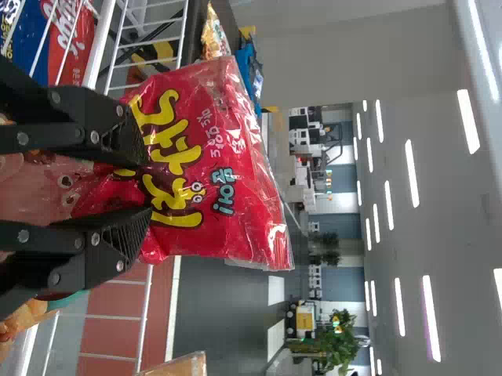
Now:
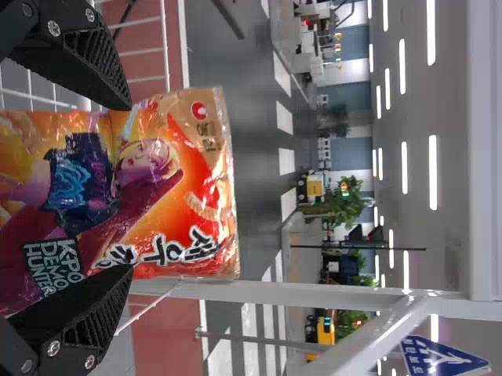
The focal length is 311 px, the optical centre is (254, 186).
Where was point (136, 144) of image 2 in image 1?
out of view
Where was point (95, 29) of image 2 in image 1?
moved
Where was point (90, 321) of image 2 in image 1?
on the gripper
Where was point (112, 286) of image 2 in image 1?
on the gripper
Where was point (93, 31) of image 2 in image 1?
moved
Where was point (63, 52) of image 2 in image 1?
on the gripper
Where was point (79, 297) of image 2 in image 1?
on the gripper
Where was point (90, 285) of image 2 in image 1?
on the gripper
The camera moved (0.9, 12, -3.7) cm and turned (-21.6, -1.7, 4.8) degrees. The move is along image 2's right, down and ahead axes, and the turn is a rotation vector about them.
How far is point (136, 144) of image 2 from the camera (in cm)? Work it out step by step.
Match in image 1: out of view, so can't triangulate
Depth by eye ~ 22.1 cm
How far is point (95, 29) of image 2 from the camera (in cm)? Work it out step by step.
Match in image 1: it moved, so can't triangulate
Depth by eye ~ 12.5 cm
